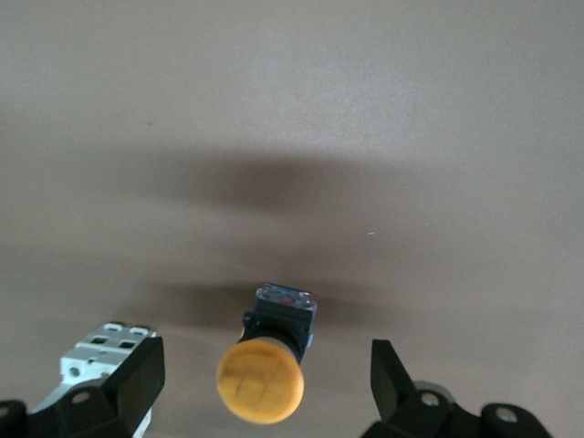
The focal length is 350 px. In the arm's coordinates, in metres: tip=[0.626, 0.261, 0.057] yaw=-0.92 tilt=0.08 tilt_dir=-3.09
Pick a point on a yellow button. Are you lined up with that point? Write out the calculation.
Yellow button: pixel (260, 379)
Where the gripper would land: (271, 348)
Error right in the image ≈ -0.003 m
Error up in the image ≈ -0.004 m
Image right, in the arm's axes = (cos(yaw), sin(yaw)) = (cos(-0.92), sin(-0.92)) = (0.606, -0.796)
Image up, in the arm's axes = (-sin(yaw), cos(yaw)) = (0.796, 0.606)
Move = error right × image right + error up × image up = -0.003 × (0.606, -0.796) + (-0.004) × (0.796, 0.606) = (-0.005, 0.000) m
Target = tip + move = (0.626, 0.261) + (-0.005, 0.000) = (0.621, 0.261) m
Distance to move = √((-0.005)² + 0.000²) = 0.005 m
Lined up (within 0.02 m)? 0.005 < 0.02, so yes
